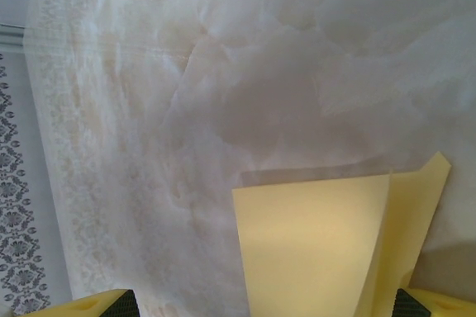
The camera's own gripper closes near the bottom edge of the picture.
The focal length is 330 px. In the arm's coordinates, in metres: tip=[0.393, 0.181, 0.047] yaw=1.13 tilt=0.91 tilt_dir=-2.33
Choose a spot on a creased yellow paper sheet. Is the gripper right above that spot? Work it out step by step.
Creased yellow paper sheet: at (331, 247)
Spot straight below the gripper: (340, 270)
Offset right in the picture ≈ -0.005 m
Offset up in the picture ≈ 0.008 m
Picture right, in the arm's axes = (cos(yaw), sin(yaw)) = (cos(1.13), sin(1.13)) = (0.427, 0.904)
Picture up, in the arm's axes = (-sin(yaw), cos(yaw)) = (-0.904, 0.427)
Move = offset right * picture right + offset up * picture up = -0.005 * (0.427, 0.904) + 0.008 * (-0.904, 0.427) = (-0.009, -0.001) m
Target = tip + move = (0.393, 0.181) + (-0.009, -0.001) = (0.384, 0.180) m
Length of the move = sqrt((-0.009)^2 + (-0.001)^2) = 0.009 m
Lined up (within 0.02 m)? 0.009 < 0.02, so yes
